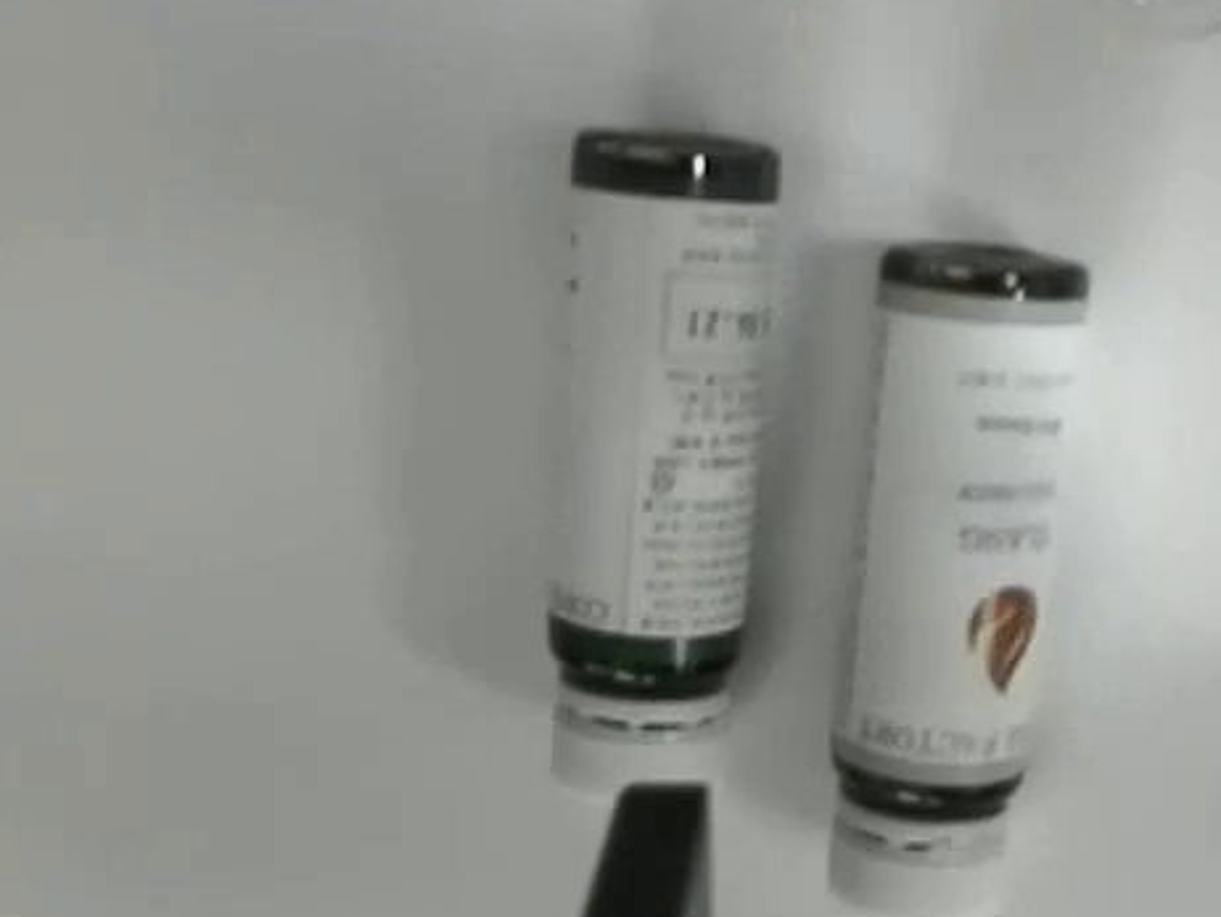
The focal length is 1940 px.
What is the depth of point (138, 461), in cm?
26.5
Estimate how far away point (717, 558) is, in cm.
23.9
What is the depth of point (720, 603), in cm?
24.0
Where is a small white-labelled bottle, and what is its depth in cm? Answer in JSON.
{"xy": [979, 299], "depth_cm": 21.4}
